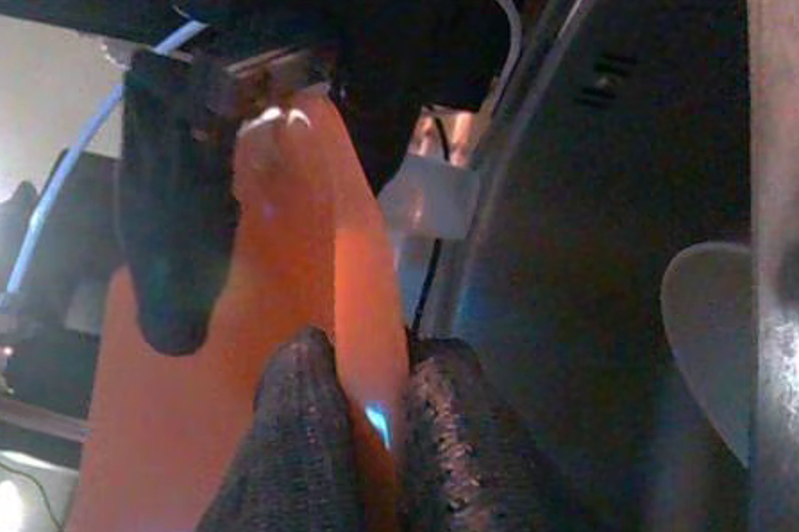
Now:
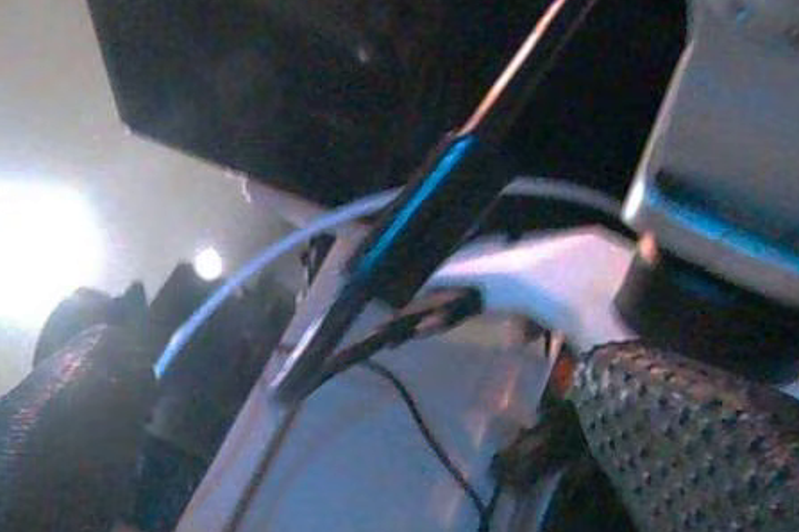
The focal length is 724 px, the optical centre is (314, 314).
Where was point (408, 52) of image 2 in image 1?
out of view
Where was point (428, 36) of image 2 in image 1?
out of view
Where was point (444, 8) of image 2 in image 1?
out of view
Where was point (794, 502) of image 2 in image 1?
on the gripper
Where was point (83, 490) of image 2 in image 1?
on the gripper
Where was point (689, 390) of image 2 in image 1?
on the gripper
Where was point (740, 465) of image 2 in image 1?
on the gripper
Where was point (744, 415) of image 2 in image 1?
on the gripper
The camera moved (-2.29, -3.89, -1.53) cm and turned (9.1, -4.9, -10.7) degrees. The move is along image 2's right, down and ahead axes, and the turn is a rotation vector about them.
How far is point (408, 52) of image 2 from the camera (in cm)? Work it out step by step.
Same point in image 1: out of view, so can't triangulate
Depth by eye ~ 45.5 cm
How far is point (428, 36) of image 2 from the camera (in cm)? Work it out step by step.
Same point in image 1: out of view, so can't triangulate
Depth by eye ~ 44.1 cm
